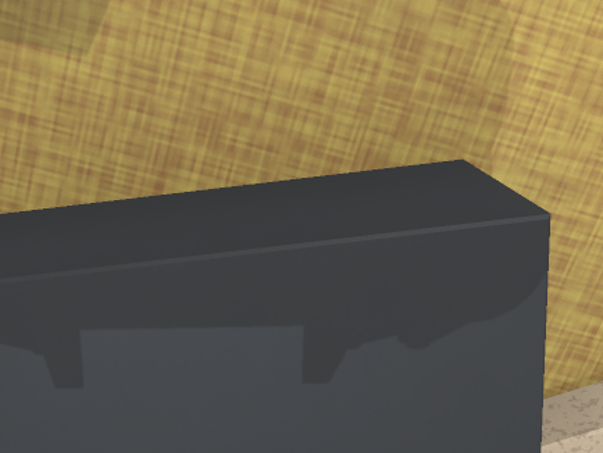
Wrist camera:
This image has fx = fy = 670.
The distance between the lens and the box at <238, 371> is fourteen centimetres.
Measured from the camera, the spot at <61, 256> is fourteen centimetres away.
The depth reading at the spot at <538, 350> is fifteen centimetres.
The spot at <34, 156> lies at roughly eighteen centimetres from the camera.
